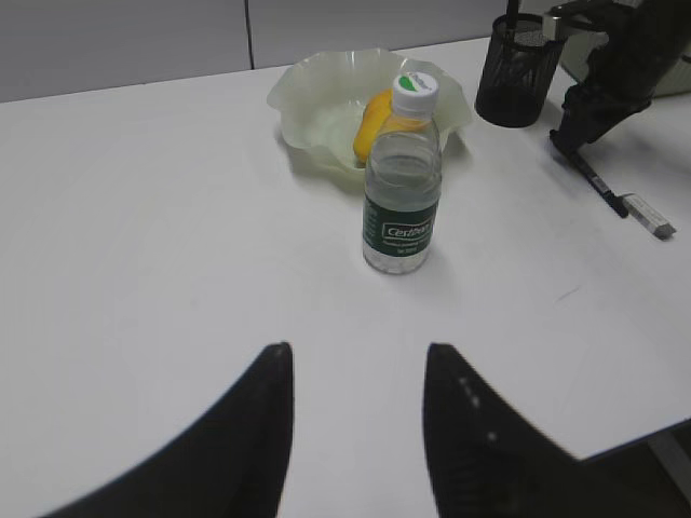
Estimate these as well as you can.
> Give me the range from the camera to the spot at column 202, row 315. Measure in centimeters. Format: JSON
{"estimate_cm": 42.5}
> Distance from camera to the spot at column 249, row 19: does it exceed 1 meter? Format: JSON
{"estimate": false}
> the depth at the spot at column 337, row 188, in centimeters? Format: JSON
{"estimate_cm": 53.7}
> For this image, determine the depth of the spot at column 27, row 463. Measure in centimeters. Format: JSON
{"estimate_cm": 34.3}
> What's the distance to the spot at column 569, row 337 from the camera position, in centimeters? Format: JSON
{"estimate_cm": 42.2}
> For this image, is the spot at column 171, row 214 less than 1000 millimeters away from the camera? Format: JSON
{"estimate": true}
